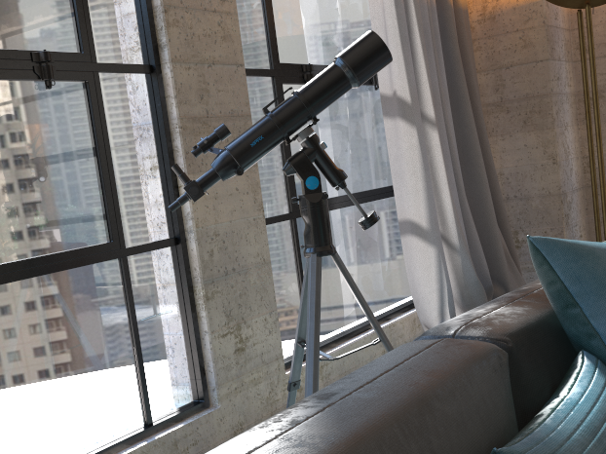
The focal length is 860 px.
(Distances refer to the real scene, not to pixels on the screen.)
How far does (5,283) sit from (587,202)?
4215 mm

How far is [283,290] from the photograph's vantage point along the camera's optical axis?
3745mm

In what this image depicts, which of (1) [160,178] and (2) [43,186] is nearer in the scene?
(2) [43,186]

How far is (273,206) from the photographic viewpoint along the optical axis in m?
3.73

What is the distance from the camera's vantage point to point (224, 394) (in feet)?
10.6

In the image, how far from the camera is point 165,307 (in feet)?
10.2

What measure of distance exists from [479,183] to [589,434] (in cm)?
359

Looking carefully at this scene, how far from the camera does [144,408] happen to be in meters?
2.96

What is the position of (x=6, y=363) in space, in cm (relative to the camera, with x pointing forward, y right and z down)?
(249, -87, 40)

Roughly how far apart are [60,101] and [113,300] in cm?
67

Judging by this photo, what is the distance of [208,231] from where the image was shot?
3222 mm

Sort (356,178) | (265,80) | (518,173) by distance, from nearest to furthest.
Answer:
(265,80), (356,178), (518,173)

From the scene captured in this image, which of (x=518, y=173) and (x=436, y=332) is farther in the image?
(x=518, y=173)

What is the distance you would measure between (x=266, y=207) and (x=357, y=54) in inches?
45.4

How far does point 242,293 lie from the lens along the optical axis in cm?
337

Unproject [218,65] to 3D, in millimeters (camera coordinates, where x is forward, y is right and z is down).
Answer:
(3354, -325, -618)

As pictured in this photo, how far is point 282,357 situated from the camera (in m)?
3.57

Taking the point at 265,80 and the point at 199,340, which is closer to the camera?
the point at 199,340

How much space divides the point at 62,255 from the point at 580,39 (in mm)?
3218

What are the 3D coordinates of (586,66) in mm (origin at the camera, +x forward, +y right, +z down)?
(4750, 1515, -855)

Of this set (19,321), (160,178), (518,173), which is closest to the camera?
(19,321)

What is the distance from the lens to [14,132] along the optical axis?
2.59m

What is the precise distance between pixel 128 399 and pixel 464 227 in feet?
7.75
